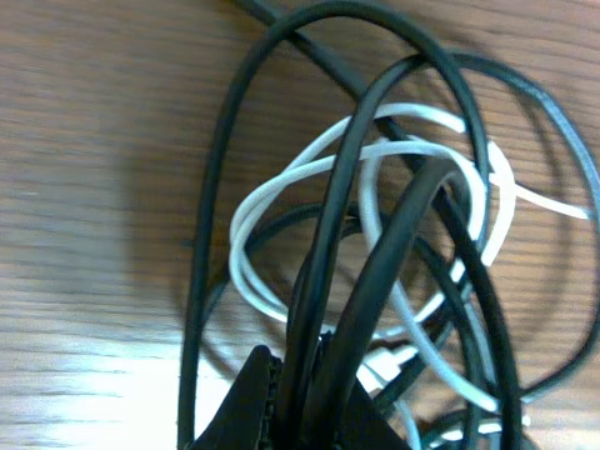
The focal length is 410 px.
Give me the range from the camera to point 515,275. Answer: 15.1 cm.
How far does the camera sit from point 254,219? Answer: Depth: 11.9 cm.
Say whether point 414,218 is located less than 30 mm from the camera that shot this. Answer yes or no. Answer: no
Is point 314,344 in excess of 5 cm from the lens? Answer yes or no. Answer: yes
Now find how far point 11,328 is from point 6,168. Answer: Approximately 4.5 cm.
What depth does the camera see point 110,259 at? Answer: About 11.7 cm from the camera.
